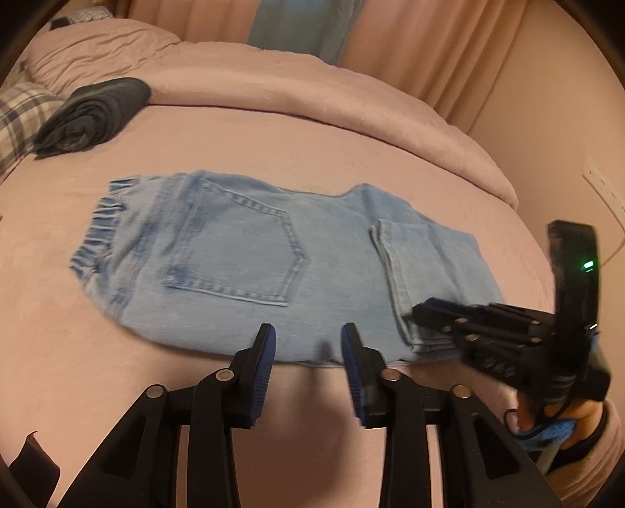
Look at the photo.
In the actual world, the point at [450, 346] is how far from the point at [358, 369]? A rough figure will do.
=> I get 0.14 m.
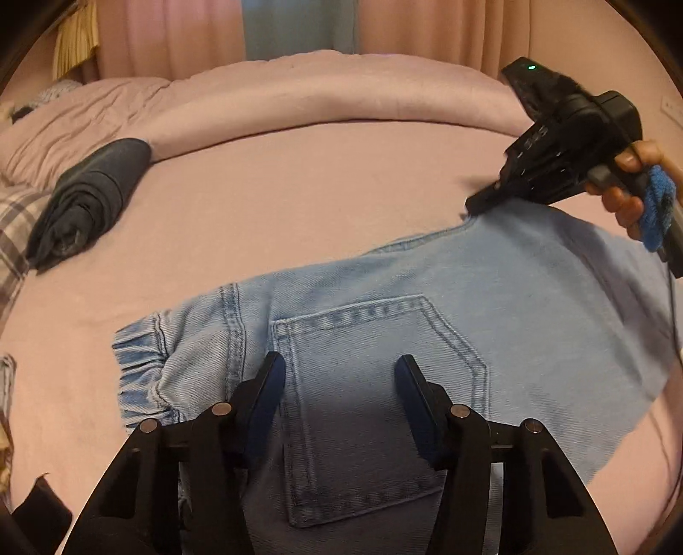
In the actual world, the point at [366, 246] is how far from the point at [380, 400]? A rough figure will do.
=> I get 0.11 m.
